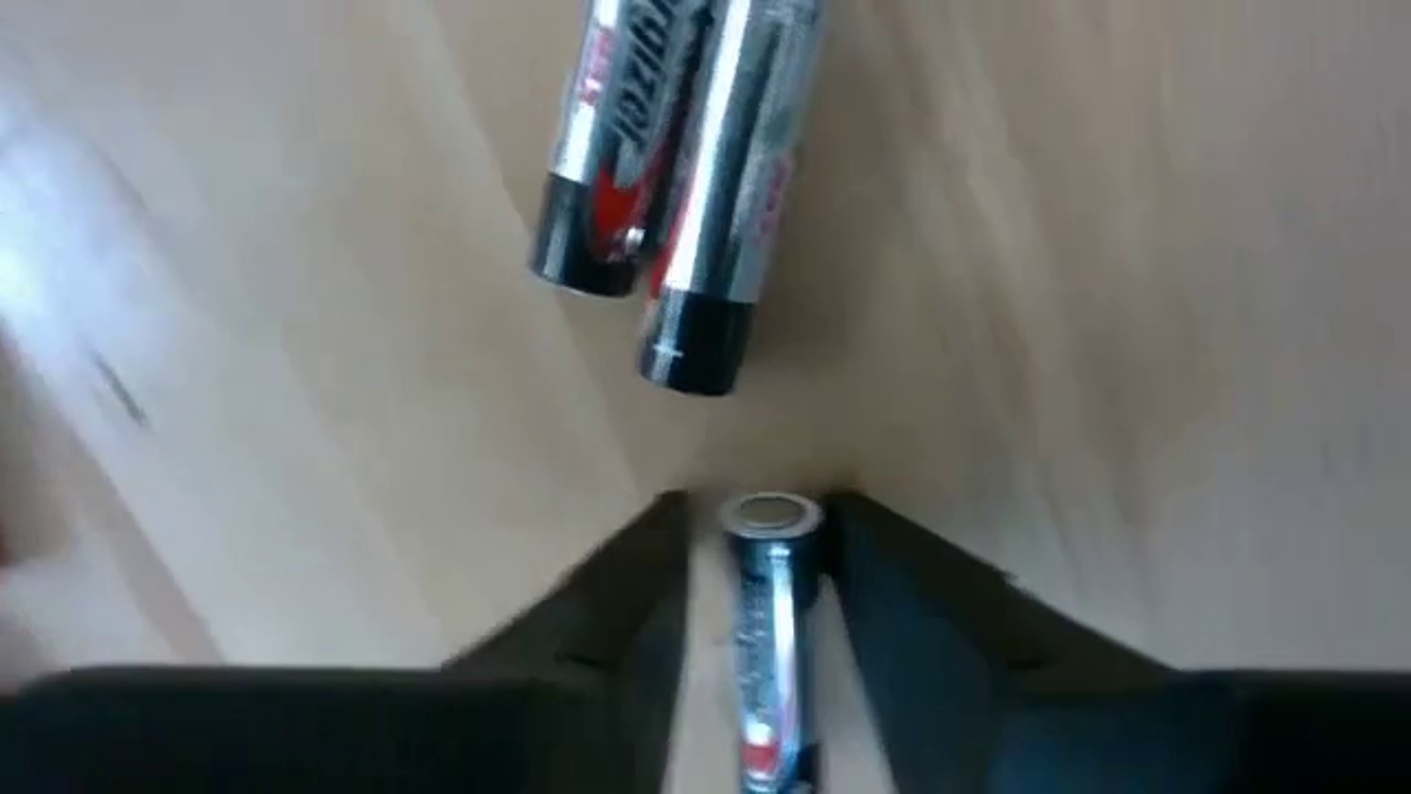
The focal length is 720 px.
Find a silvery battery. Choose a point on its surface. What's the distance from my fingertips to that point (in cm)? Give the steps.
Where the fingertips would meet: pixel (776, 528), depth ≈ 11.0 cm
Silvery battery: pixel (644, 34), depth ≈ 7.1 cm
Ahead = object depth - fingertip depth = 7.1 - 11.0 = -3.9 cm
Right of the fingertips ≈ -1.7 cm
Down from the fingertips ≈ -5.6 cm
Total distance = √(ahead² + right² + down²) = √((-3.9)² + (-1.7)² + (-5.6)²) = 7.0 cm
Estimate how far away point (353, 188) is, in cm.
8.5
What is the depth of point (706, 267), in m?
0.073
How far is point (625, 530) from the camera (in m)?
0.088
